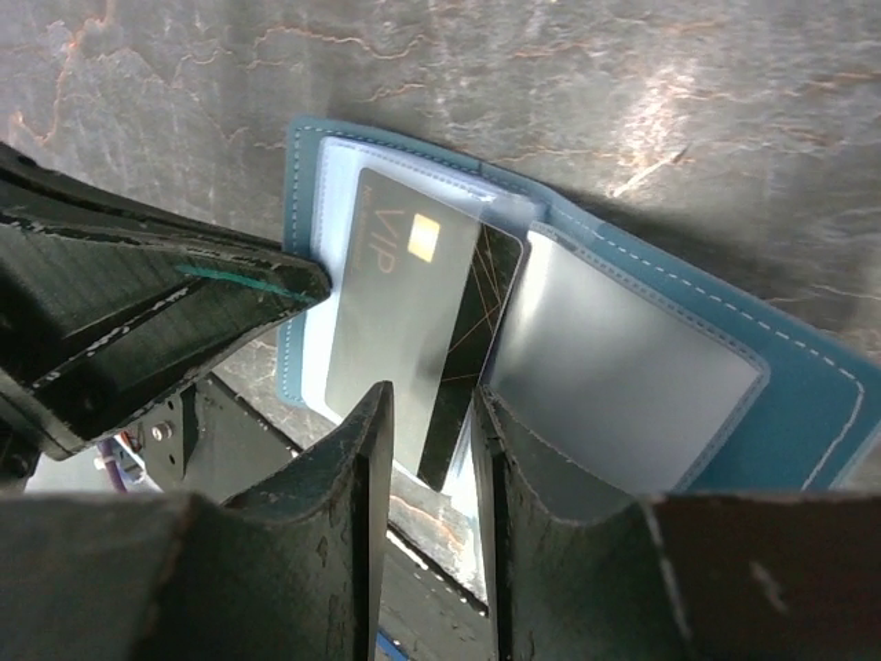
Q: Is the card holder near (803, 420) to the gripper's left or to its right? Reply in plain English.
A: Should be right.
Q: you're the gripper. is the black VIP credit card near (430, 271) less than 73 millimeters from your fingertips?
A: yes
